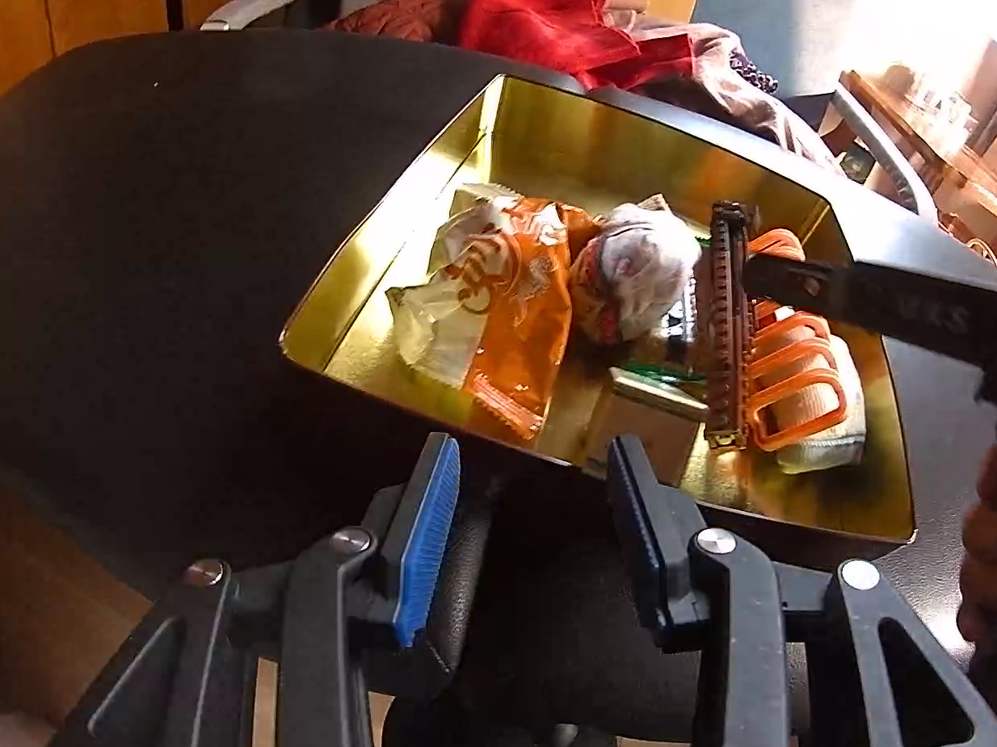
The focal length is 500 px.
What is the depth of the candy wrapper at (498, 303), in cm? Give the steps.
True size ≈ 8.8 cm
Edges: (448, 384), (558, 209)
Size in pixels = √((558 - 448)² + (384 - 209)²) = 207 px
Depth = focal length · true size / size in pixels = 500 · 8.8 / 207 = 21.3 cm
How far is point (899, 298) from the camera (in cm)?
9.2
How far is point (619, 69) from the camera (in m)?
0.645
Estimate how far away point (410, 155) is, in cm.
35.1
